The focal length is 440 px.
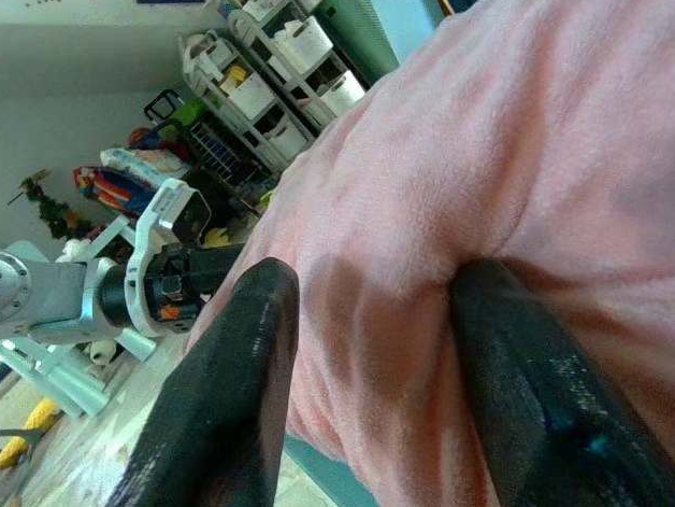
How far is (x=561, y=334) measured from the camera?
69 millimetres

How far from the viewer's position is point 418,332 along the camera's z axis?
0.09 meters

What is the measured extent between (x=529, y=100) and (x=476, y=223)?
2.6 cm

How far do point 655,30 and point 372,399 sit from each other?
83mm

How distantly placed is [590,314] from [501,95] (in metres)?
0.05

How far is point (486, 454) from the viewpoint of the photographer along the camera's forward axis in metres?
0.08

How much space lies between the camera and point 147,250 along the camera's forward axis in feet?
1.07

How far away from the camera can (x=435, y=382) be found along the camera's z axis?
8.7 cm

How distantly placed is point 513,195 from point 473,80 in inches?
1.22

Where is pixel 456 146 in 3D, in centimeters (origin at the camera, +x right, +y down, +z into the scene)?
(2.5, -2.2, 9.2)

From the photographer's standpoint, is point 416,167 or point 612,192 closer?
point 612,192

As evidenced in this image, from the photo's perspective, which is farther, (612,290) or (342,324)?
(342,324)

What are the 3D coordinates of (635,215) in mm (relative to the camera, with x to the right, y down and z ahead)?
(51, -6, 74)

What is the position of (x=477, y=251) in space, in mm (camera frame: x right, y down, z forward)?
(29, 0, 90)

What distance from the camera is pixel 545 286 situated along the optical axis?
3.40 inches

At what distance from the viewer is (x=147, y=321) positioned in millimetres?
327

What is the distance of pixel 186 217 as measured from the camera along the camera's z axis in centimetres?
34.3

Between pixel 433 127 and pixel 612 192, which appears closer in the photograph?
pixel 612 192

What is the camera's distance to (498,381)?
70 mm

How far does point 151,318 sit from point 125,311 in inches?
1.27
